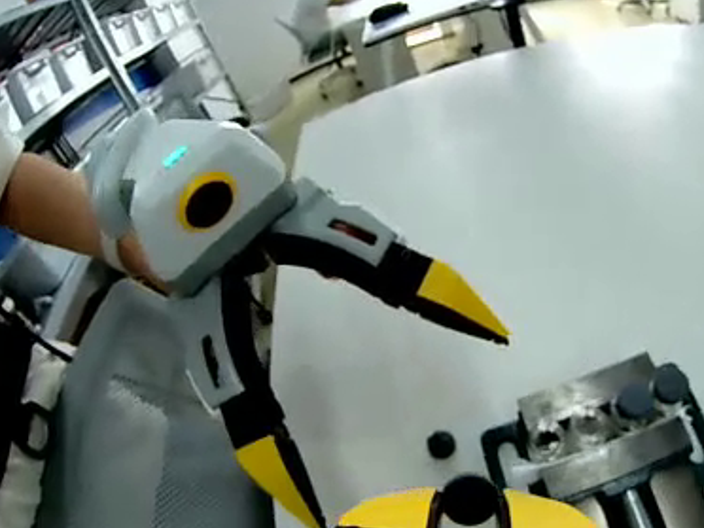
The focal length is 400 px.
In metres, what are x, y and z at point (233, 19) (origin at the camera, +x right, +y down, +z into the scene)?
(-1.340, -2.408, 3.382)

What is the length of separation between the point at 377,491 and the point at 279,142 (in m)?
3.04

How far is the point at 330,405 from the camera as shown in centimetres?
29.8

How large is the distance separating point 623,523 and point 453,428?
127 mm

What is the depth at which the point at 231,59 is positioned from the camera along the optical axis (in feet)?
12.00

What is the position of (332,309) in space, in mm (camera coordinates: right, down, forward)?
(-19, 41, 367)

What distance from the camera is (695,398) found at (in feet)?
0.56

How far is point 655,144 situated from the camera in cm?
33.6

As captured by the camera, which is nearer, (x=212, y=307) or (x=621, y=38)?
(x=212, y=307)

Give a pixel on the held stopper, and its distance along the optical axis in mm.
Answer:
(468, 498), 109 mm

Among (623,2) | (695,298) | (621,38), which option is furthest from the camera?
(623,2)

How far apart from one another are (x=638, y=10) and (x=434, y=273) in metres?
4.66

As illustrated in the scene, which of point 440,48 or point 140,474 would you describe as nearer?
point 140,474

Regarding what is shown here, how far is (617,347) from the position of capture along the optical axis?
0.22m

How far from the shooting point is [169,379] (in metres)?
0.33

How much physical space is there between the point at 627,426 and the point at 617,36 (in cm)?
78.4

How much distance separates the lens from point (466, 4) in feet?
2.15

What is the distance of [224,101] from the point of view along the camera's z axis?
11.377 ft
